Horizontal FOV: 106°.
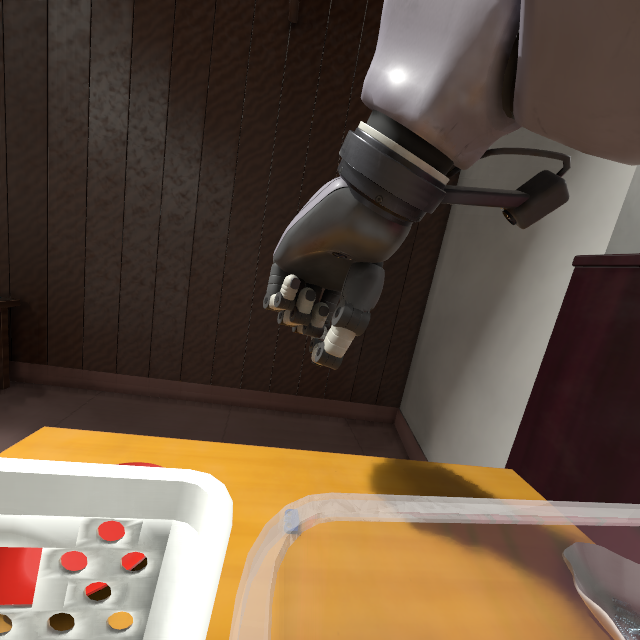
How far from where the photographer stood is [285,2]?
96.4 centimetres

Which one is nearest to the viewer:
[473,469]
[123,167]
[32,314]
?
[473,469]

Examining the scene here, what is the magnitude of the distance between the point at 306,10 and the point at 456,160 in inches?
57.44

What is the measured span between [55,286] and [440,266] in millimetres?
1763

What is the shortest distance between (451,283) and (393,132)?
1065mm

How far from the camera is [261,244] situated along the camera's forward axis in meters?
1.120

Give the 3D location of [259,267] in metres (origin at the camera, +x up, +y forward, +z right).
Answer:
(0.248, 1.138, -0.286)

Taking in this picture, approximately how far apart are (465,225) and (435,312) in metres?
0.387

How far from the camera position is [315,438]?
1116 mm

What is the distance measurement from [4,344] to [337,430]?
4.964 feet

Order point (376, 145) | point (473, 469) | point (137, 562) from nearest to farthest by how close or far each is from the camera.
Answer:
point (376, 145)
point (137, 562)
point (473, 469)

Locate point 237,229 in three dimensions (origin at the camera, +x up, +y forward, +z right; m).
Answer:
(0.412, 1.098, -0.376)

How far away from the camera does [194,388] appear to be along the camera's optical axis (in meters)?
1.213

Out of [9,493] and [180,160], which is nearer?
[9,493]

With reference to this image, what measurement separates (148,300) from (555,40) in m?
1.355

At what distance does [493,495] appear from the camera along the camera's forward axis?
265 millimetres

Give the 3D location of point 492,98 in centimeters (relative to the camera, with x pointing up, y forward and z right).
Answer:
(8.7, 9.5, 6.8)

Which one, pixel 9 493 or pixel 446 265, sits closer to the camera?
pixel 9 493

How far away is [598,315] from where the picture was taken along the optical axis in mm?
390

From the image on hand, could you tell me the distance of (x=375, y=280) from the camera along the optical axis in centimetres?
17.1

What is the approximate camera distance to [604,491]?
0.362 meters

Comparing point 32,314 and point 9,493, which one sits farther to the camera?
point 32,314

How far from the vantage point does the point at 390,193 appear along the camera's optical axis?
0.123 metres
